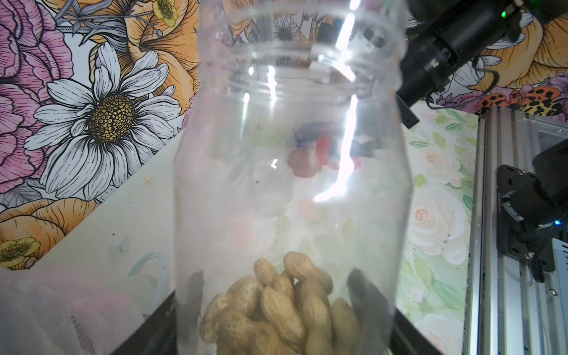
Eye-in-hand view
Is the spot at pixel (453,17) nearer the camera than the spot at pixel (409,143) is? Answer: yes
For the spot at pixel (428,305) and the spot at pixel (178,316), whose distance to the camera is larger? Answer: the spot at pixel (428,305)
With the spot at pixel (453,62) as zero, what's the depth of the spot at pixel (152,42)? Answer: 23.7 cm
Along the viewing direction, how far away is the spot at pixel (440,16)? Answer: 20.0 cm
What's the length of the vector from the spot at pixel (178,316) to the spot at pixel (440,16)? Answer: 30.7 cm
